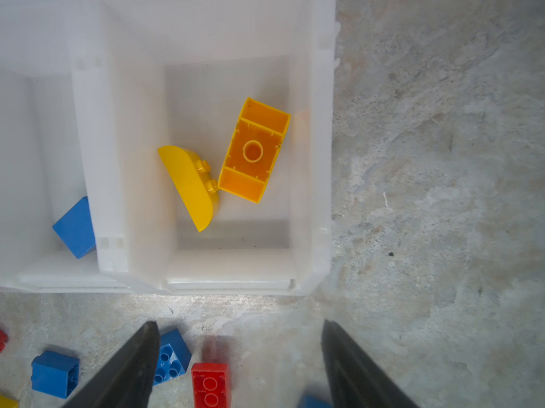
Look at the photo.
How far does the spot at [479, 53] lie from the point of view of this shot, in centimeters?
18.8 centimeters
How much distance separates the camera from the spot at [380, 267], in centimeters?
21.2 centimeters
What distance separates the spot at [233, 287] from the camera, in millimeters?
167 millimeters
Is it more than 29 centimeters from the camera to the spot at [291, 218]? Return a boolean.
false
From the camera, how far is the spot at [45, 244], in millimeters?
176 millimeters
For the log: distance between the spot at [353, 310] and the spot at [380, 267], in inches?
1.7 inches
